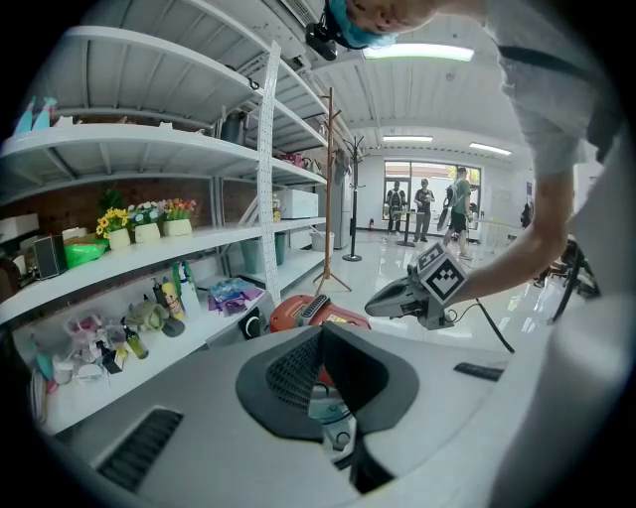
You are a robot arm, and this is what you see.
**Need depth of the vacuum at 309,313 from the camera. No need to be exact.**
It's roughly 34 cm from the lens.

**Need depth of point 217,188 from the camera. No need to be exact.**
It's roughly 102 cm from the lens.

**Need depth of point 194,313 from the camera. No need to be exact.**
It's roughly 62 cm from the lens.

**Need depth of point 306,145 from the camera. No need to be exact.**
It's roughly 145 cm from the lens.

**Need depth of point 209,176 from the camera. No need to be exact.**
It's roughly 93 cm from the lens.

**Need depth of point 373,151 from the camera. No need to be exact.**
It's roughly 424 cm from the lens.

